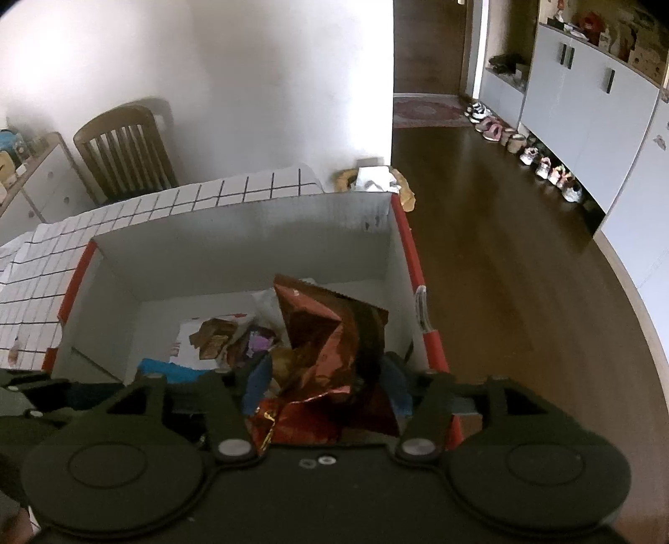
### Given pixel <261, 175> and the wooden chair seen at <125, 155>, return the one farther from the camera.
The wooden chair seen at <125, 155>.

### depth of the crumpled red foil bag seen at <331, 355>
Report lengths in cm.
15.2 centimeters.

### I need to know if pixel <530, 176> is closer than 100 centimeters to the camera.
No.

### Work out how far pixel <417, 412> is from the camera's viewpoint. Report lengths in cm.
7.1 centimeters.

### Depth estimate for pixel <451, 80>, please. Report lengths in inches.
84.0 inches.

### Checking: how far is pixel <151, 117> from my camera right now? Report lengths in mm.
738 millimeters.

